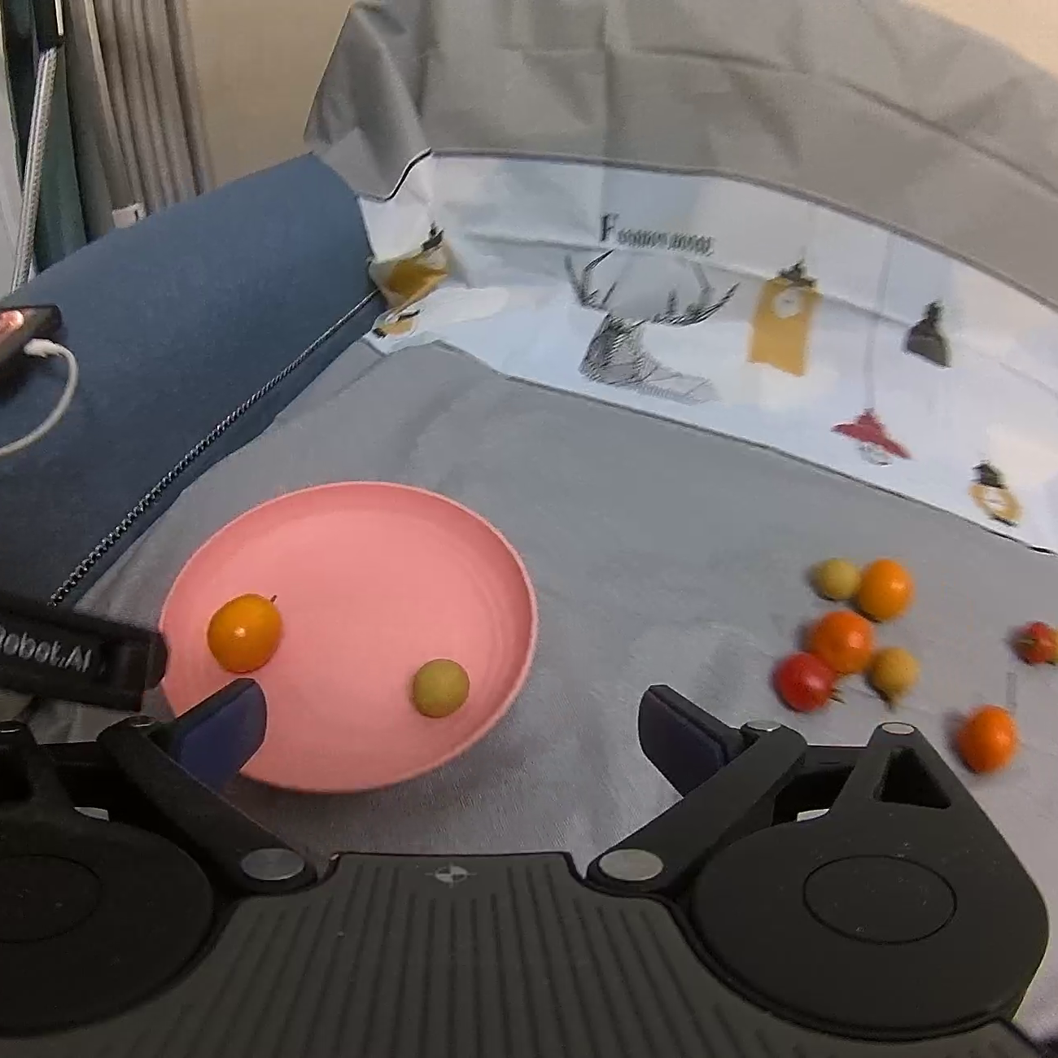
Q1. If this image were displayed mirrored, would the small orange fruit located at <244, 633> show up on the right or left half?
A1. right

Q2. If a cloth were dragged sideways across the view toward the left, which would be the final one it met, the small orange fruit located at <244, 633> or the pale yellow-green fruit located at <439, 692>?
A2. the small orange fruit

